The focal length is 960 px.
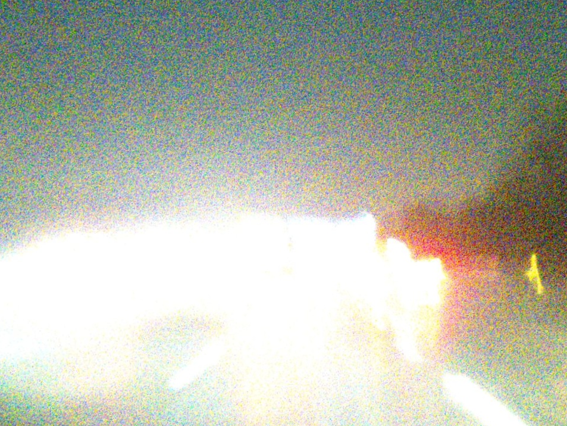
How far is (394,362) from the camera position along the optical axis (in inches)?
603

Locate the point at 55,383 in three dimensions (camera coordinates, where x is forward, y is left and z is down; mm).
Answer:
(12650, 2962, 2112)

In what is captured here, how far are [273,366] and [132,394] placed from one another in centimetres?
312

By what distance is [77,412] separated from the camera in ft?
32.8

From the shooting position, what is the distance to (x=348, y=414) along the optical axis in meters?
9.96

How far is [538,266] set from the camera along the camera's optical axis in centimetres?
5948

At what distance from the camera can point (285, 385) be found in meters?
12.3

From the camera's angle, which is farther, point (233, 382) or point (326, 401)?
point (233, 382)

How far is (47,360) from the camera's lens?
15683 millimetres

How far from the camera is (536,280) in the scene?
59542 mm

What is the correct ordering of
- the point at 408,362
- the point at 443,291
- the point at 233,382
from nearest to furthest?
the point at 233,382 < the point at 408,362 < the point at 443,291

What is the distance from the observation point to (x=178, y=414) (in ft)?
33.2

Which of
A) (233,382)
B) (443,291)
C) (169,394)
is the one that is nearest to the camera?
(169,394)

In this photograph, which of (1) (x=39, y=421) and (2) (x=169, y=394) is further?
(2) (x=169, y=394)

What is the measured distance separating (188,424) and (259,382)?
321 centimetres

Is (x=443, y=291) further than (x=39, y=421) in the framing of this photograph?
Yes

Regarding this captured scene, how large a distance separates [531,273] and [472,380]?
4863 cm

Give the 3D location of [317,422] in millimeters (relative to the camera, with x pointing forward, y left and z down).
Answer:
(9553, -339, 1994)

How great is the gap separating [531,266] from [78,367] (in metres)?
48.5

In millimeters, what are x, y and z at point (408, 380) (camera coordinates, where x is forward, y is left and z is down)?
(13024, -1715, 2186)

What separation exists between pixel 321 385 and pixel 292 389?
0.69 meters

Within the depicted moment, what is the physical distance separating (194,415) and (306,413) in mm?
1179

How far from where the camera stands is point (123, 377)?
42.7ft
